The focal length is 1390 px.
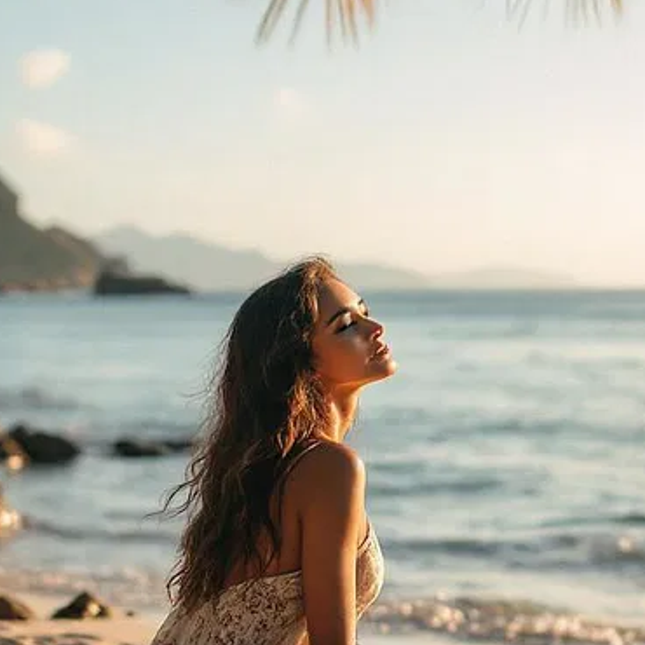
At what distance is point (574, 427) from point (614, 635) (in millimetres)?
14741

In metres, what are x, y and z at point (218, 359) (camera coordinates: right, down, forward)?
(-0.29, 0.11, 3.89)

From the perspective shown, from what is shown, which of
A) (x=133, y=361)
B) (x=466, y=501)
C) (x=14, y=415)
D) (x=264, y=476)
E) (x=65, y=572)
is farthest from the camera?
(x=133, y=361)

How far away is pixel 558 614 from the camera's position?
29.4ft

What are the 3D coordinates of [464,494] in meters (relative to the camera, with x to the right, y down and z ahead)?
(1.58, 1.91, 15.46)

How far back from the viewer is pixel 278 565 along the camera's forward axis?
353 centimetres

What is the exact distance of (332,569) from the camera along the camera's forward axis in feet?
11.1

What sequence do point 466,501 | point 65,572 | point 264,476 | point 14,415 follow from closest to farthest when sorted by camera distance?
point 264,476
point 65,572
point 466,501
point 14,415

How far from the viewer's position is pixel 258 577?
11.6 ft

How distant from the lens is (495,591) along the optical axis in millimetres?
9868

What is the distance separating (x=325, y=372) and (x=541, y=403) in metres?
24.4

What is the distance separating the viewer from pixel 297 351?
3.62 metres

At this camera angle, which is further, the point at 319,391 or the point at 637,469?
the point at 637,469

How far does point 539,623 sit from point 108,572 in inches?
137

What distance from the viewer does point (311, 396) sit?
3.58 m

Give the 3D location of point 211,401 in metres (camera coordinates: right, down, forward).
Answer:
(-0.30, 0.22, 3.78)

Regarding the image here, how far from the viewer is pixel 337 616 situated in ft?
11.0

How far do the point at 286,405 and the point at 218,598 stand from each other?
0.55 metres

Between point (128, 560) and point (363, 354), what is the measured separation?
7843 millimetres

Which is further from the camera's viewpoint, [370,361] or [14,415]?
[14,415]

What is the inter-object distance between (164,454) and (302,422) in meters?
16.6

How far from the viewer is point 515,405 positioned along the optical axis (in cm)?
2725
